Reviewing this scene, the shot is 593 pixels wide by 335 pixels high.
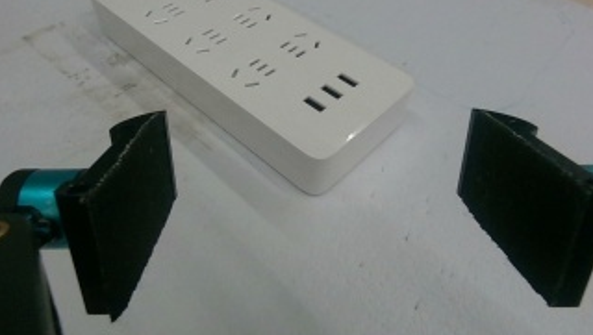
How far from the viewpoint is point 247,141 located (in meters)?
0.218

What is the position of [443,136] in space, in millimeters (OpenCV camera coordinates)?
(87, -19, 240)

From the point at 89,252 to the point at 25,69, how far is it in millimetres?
240

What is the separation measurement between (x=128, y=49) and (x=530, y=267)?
0.260 metres

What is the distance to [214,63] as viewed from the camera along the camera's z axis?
0.223 m

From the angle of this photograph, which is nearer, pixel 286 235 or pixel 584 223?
pixel 584 223

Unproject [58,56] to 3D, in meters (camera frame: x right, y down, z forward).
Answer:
(-0.160, -0.075, 0.263)

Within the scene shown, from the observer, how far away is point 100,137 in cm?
21.9

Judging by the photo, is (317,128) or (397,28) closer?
(317,128)

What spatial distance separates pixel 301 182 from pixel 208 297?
70 millimetres

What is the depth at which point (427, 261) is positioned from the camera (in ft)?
0.620

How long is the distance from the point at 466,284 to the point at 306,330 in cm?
7.5

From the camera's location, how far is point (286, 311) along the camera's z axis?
0.557 feet

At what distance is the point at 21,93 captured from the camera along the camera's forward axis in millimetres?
239

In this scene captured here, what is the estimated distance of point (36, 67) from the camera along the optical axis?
0.835ft

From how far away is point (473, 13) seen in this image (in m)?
0.323

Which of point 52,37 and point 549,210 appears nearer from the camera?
point 549,210
